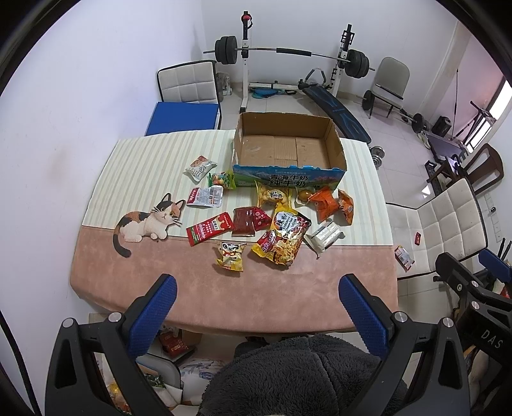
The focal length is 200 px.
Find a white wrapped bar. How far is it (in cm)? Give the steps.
Pixel: (325, 236)
Edge pixels: (318, 229), (331, 245)
Span in pixels = sqrt((331 - 318)**2 + (245 - 229)**2) = 21 px
True span ~ 5.6 cm
Depth = focal length * true span / span in pixels = 200 * 5.6 / 21 = 53.3 cm
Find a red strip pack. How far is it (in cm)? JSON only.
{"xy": [209, 229], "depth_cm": 54.1}
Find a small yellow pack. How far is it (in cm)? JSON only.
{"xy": [229, 256], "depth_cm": 48.3}
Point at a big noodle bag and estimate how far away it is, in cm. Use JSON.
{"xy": [283, 237], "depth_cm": 49.7}
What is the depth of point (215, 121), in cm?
108.1
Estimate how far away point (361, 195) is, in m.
0.599
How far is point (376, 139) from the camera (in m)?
1.694
